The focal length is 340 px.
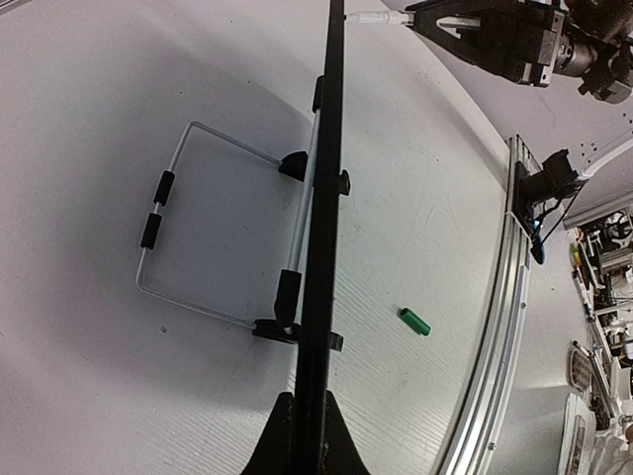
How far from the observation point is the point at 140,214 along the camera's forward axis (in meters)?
0.240

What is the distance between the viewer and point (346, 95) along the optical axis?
1.392 ft

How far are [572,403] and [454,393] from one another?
18.54 inches

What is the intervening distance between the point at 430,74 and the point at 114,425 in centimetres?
73.1

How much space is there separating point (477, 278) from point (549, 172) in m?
0.312

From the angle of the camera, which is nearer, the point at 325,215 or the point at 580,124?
the point at 325,215

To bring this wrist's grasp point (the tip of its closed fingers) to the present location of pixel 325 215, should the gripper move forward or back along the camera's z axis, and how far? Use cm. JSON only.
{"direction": "back", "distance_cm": 2.1}

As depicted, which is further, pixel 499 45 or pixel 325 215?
pixel 499 45

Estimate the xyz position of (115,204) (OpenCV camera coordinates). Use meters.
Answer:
(-0.149, -0.021, 0.231)

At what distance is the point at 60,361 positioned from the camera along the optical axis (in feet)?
0.575

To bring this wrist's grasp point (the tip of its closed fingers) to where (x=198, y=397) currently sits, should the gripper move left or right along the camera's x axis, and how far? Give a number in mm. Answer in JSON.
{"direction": "left", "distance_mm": 80}

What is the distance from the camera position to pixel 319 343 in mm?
66

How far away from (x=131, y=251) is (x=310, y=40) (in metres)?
0.380

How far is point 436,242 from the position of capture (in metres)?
0.418

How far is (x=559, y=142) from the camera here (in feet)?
2.183

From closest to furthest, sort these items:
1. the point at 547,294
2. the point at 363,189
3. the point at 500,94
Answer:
the point at 363,189, the point at 547,294, the point at 500,94

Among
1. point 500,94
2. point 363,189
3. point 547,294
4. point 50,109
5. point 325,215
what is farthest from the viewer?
point 500,94

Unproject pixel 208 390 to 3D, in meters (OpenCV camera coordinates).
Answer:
(-0.074, 0.117, 0.223)

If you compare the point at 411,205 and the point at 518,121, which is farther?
the point at 518,121

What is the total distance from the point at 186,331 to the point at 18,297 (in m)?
0.130

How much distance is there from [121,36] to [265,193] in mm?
235

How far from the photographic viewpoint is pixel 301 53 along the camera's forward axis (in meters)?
0.409

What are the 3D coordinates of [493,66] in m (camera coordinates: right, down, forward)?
(0.139, -0.123, 0.205)

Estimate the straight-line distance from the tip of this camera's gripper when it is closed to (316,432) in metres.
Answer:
0.033

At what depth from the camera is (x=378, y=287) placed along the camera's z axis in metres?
0.340

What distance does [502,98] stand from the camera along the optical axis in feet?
2.206

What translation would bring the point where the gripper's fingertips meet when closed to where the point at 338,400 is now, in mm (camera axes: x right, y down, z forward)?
(27, 98, 180)
